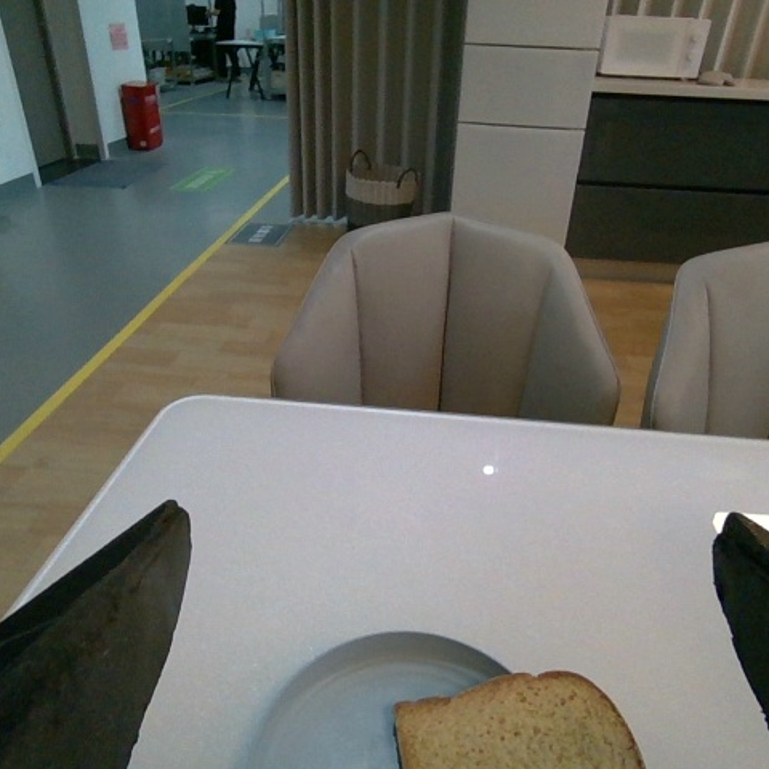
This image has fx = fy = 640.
**Looking down the gripper's axis, how far ahead of the tips is the plate near [343, 704]? Measure in centimetres.**
roughly 20 cm

**Locate the bread and estimate the distance from the camera (centimetres).**
[519, 731], 40 cm

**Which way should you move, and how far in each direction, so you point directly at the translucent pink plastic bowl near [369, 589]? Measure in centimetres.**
no translucent pink plastic bowl in this image

